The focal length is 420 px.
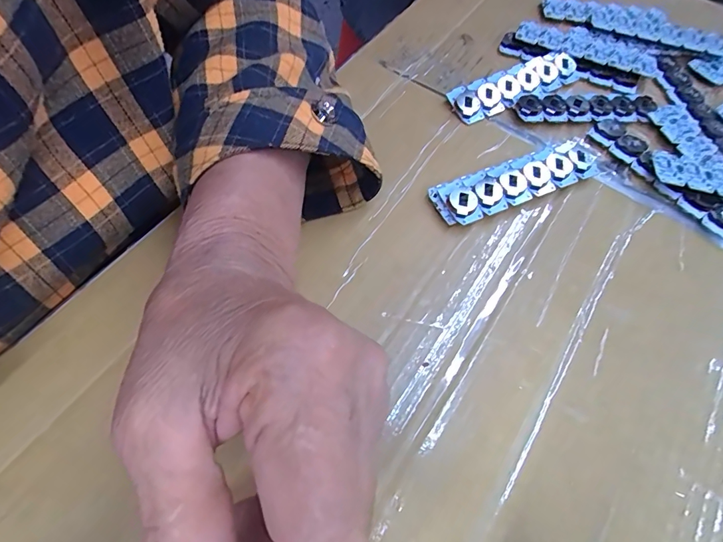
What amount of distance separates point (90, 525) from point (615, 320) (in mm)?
272

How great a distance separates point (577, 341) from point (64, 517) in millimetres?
254

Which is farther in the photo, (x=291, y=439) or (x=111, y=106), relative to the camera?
(x=111, y=106)

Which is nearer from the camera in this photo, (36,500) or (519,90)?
(36,500)

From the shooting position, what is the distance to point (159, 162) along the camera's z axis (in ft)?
0.75

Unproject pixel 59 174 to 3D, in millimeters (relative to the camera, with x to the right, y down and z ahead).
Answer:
(-142, -46, 199)

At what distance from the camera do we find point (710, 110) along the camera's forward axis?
0.31 metres

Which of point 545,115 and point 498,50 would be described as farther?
point 498,50

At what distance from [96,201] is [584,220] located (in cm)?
27.7

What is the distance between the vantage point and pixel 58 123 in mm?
195

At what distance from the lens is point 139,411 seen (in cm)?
11.4

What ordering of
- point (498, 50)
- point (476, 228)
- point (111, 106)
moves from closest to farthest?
1. point (111, 106)
2. point (476, 228)
3. point (498, 50)

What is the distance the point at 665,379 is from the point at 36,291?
0.32m

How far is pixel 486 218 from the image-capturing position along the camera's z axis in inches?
10.09

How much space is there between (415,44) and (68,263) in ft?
0.95

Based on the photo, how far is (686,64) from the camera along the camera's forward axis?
0.34 meters

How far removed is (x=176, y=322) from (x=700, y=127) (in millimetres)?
365

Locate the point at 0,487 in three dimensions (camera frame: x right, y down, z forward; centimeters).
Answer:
(-15.4, 9.2, 18.0)

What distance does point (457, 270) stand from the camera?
0.795ft

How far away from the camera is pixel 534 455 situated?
0.20 m

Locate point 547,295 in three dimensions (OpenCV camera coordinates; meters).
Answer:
(0.104, 0.014, 0.236)

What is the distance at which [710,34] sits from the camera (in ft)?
1.12

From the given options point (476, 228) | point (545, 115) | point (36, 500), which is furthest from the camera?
point (545, 115)
